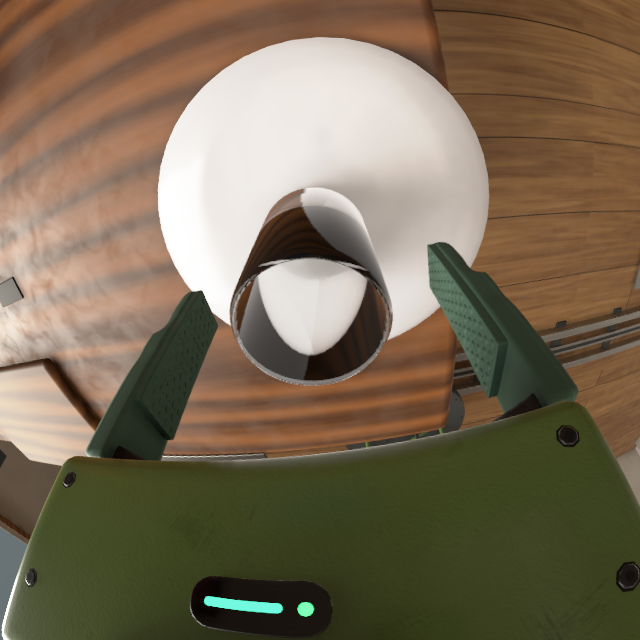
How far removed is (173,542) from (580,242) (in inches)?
58.04

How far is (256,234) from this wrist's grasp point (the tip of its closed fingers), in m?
0.104

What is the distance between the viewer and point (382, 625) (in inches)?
0.98

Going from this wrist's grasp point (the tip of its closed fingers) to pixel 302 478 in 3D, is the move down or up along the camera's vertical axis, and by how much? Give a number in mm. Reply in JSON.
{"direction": "down", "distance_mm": 39}

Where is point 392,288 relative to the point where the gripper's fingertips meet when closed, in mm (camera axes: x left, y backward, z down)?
(-60, -107, -10)

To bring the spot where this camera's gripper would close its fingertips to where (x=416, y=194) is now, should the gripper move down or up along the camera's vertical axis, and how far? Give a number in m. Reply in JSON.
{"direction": "up", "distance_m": 0.073}

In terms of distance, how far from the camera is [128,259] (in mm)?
254

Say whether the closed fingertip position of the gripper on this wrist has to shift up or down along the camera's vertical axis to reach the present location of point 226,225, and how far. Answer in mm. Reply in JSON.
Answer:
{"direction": "up", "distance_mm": 54}

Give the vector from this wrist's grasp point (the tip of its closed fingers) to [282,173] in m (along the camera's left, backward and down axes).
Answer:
(0.023, -0.057, -0.084)

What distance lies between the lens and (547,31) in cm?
56.3

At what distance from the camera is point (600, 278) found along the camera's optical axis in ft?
3.527

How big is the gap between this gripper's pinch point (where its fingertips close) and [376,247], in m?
0.105

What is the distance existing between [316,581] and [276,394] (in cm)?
32.2

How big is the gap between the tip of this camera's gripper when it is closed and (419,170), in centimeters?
12.5

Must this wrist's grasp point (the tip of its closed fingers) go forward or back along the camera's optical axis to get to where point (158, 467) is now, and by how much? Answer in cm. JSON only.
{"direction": "back", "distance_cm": 9.5}

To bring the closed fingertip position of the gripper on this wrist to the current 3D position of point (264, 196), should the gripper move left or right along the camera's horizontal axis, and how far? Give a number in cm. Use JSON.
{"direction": "left", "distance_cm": 3.6}

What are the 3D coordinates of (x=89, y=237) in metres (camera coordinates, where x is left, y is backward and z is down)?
(0.211, -0.239, -0.076)

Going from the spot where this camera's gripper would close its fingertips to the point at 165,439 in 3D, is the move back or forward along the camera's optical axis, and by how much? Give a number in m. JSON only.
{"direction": "back", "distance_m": 0.046}

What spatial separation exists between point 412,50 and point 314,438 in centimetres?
41.3

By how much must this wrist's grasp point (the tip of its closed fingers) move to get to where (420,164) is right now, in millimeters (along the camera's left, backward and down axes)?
(-71, -52, -91)
